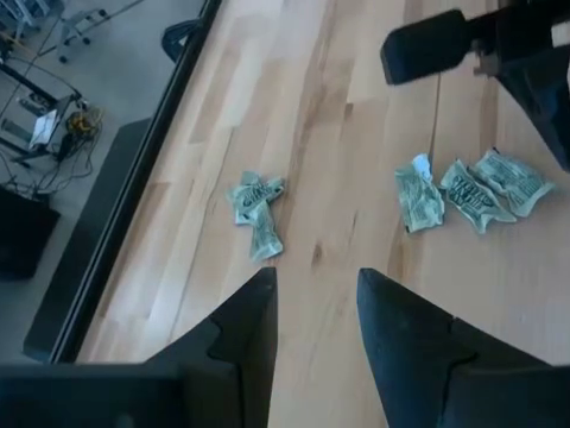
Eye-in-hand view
distance from camera to the point at 555,381: 0.039 m
closest to lens, the point at 239,186 or the point at 352,401: The point at 352,401
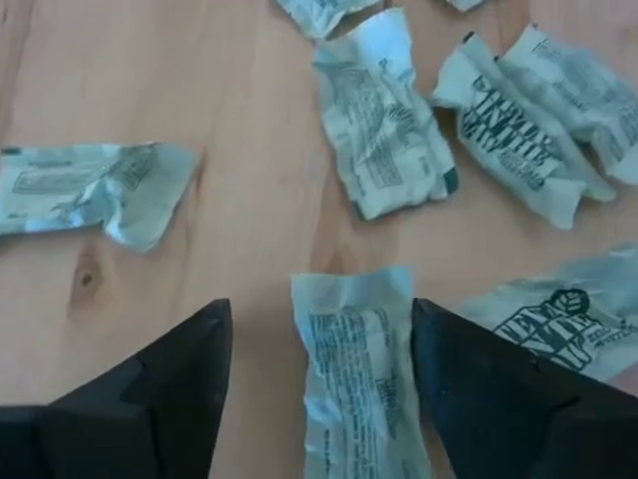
distance from camera to the point at 108,358: 0.106 m
closest to lens, the point at 250,218 or the point at 548,426: The point at 548,426
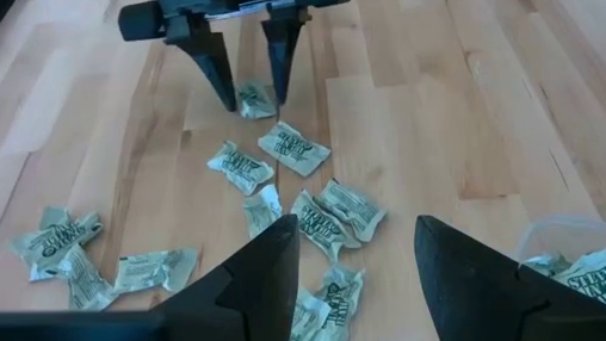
distance from camera to the point at 305,167: 0.304 m
closest to lens, the point at 192,328 or the point at 56,299: The point at 192,328
